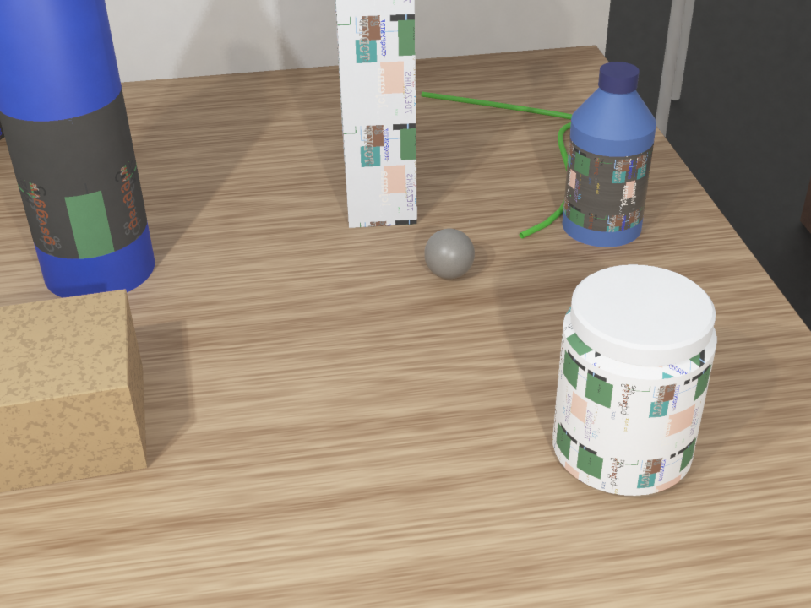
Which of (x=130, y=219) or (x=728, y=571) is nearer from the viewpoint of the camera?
(x=728, y=571)

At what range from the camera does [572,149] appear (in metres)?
0.840

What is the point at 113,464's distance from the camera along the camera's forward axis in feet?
2.178

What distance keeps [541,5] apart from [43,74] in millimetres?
625

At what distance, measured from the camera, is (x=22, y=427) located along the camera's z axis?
2.068 feet

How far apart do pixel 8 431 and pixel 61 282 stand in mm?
206

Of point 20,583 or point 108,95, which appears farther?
point 108,95

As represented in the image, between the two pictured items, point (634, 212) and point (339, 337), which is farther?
point (634, 212)

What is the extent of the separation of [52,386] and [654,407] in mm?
355

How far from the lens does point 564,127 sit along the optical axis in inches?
40.38

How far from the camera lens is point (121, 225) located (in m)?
0.794

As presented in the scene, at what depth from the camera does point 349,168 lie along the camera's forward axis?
0.861m

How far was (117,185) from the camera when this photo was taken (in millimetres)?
776

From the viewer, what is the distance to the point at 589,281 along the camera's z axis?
62.4cm

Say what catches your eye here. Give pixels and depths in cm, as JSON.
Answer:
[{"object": "bottle", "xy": [609, 161], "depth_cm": 81.9}]

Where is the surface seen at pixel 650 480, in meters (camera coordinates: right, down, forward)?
(0.148, 0.107, 0.633)

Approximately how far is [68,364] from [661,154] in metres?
0.592

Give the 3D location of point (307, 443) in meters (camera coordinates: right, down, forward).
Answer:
(-0.064, 0.091, 0.688)
